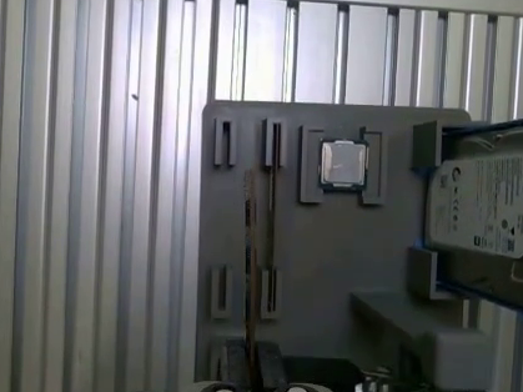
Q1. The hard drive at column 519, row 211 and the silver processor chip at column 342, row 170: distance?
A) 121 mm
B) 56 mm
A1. A) 121 mm

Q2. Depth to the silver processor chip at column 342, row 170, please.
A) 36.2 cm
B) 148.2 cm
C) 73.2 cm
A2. A) 36.2 cm

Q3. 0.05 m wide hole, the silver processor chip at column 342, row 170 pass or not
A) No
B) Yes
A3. B) Yes

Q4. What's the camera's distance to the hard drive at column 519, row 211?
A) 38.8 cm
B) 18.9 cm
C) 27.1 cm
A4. C) 27.1 cm

